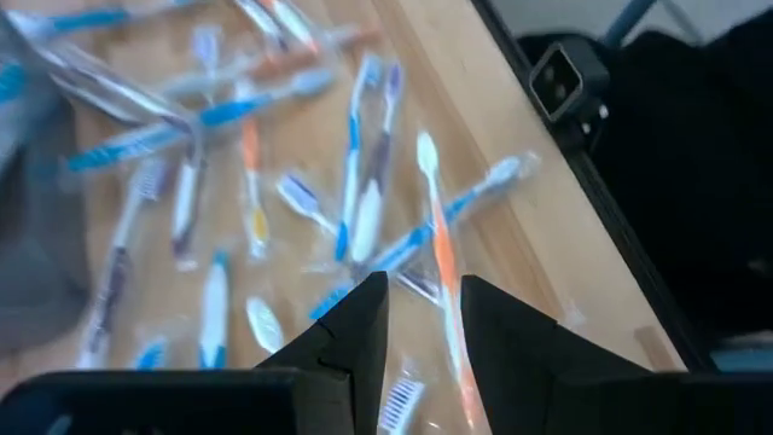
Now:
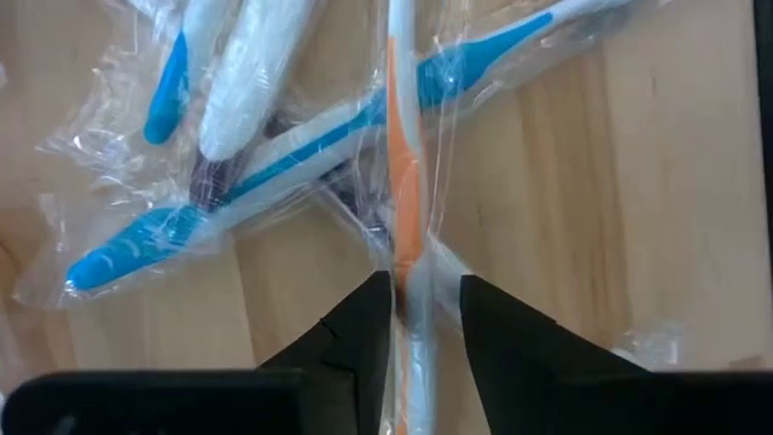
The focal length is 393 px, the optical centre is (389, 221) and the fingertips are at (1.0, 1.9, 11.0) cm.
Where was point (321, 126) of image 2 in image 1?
[399, 246]
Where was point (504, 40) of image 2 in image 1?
[457, 203]
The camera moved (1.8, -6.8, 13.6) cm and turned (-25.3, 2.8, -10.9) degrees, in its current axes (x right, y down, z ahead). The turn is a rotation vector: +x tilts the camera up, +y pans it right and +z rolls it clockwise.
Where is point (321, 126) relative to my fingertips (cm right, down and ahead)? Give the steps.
In image 1: (399, 246)
Lens distortion: small
Corrected for the turn = (399, 246) rotated by (25.3, -2.8, 10.9) degrees = (392, 66)
Shift in x = 392 − 321 = 71 px
Pixels from centre = 392 − 389 = 3 px
Depth = (focal length × move right − pixels from centre × move ahead) / shift = (393 × 1.8 − 3 × 13.6) / 71 = (707.4 − 40.8) / 71 = 666.6 / 71 = 9.4 cm
Right of the camera = (x − centre x) × depth / focal length = (321 − 389) × 9.4 / 393 = -1.6 cm
Down from the camera = (y − centre y) × depth / focal length = (126 − 221) × 9.4 / 393 = -2.3 cm
Offset = (right, down, depth) − fingertips = (-1.6, -2.3, 9.4) − (1.0, 1.9, 11.0) = (-2.6, -4.2, -1.6) cm
Between the fingers? no
